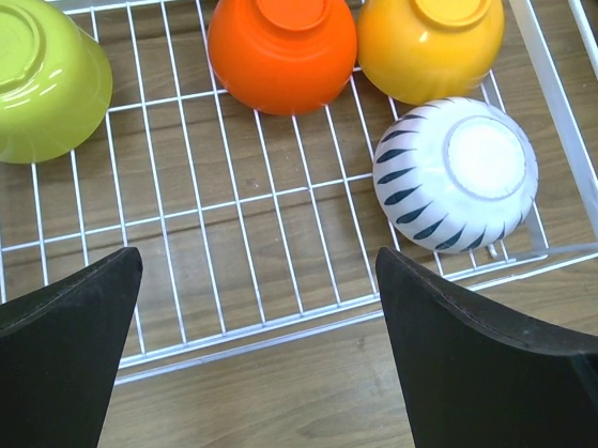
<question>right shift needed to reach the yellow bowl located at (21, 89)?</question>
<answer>No.</answer>
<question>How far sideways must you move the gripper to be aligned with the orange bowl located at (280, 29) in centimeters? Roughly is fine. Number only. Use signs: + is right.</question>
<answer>1</answer>
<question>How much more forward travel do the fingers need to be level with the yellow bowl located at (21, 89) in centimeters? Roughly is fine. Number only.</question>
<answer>13</answer>
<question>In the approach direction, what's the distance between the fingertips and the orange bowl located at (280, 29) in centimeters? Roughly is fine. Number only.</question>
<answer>17</answer>
